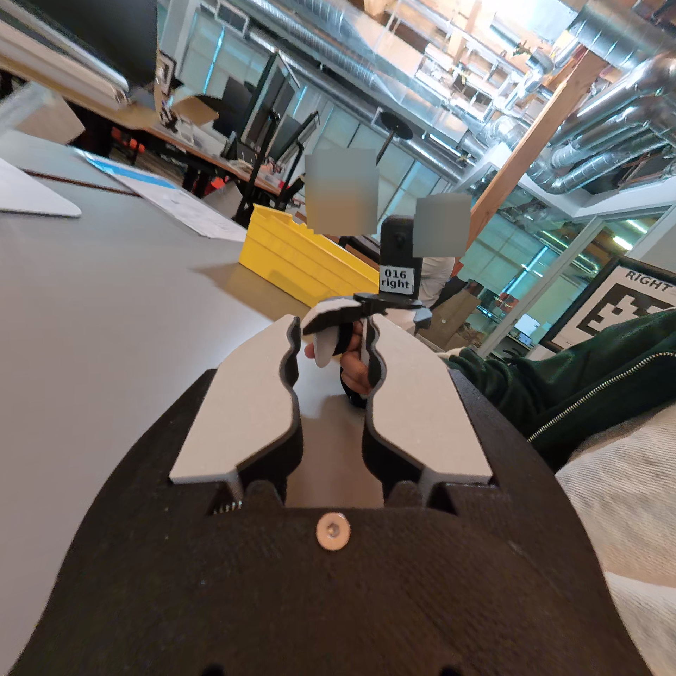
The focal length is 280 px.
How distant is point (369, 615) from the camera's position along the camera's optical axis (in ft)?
0.135

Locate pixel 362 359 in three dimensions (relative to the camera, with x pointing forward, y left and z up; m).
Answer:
(0.292, -0.025, -0.022)

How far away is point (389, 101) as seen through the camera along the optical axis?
181.43 inches

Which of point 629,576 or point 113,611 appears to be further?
point 629,576

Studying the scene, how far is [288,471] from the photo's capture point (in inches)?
3.02

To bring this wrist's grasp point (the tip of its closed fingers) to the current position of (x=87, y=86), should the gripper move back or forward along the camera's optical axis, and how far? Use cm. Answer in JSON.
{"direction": "forward", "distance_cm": 10.7}

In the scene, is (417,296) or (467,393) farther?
(417,296)

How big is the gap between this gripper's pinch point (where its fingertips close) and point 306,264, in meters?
0.364

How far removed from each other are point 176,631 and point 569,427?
0.401 metres

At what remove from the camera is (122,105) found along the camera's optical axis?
28.4cm

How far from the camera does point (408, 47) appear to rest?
12.275ft

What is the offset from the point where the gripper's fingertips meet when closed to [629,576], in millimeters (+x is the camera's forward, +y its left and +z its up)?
(52, -203, -174)

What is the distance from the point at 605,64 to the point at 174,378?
3631 mm

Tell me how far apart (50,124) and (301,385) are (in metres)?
2.776

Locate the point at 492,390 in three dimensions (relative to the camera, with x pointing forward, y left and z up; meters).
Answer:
(0.376, -0.204, -0.070)

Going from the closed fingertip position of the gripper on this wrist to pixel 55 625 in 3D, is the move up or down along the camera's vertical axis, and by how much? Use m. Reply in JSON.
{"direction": "down", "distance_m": 0.053}

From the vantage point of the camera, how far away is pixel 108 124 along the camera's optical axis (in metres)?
1.950

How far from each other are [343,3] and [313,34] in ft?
2.700

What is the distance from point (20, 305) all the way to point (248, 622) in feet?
0.866

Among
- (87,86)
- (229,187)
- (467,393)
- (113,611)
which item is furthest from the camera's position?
(229,187)

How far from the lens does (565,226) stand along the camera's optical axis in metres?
4.392

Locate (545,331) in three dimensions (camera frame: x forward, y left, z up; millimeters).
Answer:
(4226, -3093, 97)

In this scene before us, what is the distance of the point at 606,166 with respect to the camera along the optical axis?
278.3 centimetres

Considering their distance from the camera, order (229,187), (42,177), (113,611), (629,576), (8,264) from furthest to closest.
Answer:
(229,187)
(42,177)
(8,264)
(629,576)
(113,611)

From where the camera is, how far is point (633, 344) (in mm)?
315

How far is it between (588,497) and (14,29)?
0.581 metres

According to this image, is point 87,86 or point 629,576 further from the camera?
point 87,86
